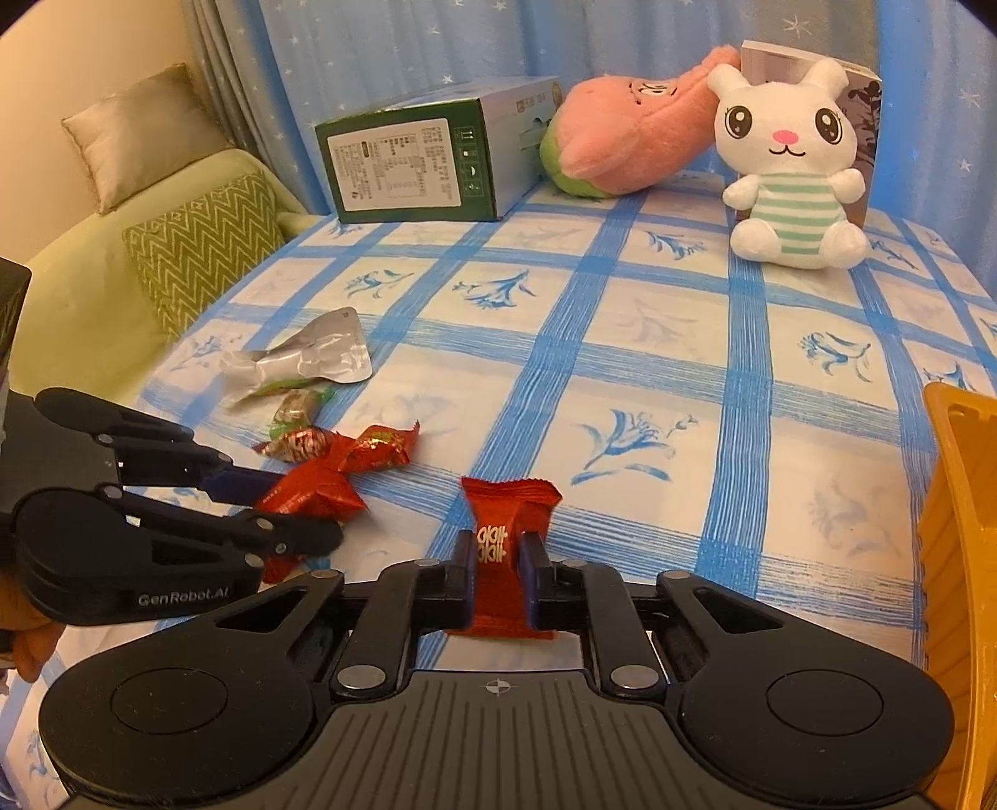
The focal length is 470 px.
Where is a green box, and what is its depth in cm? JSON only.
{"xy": [452, 150], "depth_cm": 37.5}
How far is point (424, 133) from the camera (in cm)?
37.1
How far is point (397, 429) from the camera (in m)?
0.24
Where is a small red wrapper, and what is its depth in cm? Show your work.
Position in the image: (506, 510)
Edge pixels: (505, 637), (511, 481)
Apparent size = √((511 - 505)² + (637 - 481)²) = 156 px
True size ≈ 4.9 cm
Depth = focal length · true size / apparent size = 470 · 4.9 / 156 = 14.8 cm
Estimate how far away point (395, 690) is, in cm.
5.4
